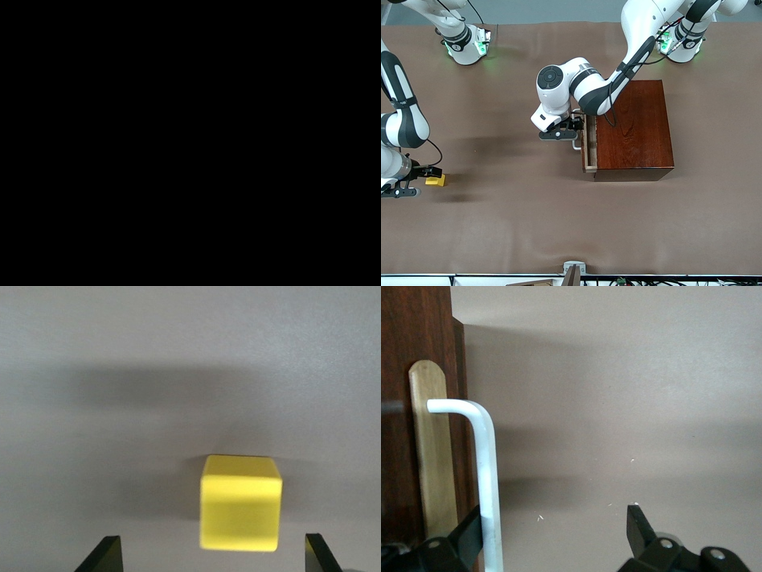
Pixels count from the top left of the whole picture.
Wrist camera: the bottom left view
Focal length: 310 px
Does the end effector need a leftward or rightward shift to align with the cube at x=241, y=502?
Looks like right.

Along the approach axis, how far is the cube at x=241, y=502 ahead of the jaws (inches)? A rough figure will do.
Roughly 1 inch ahead of the tips.

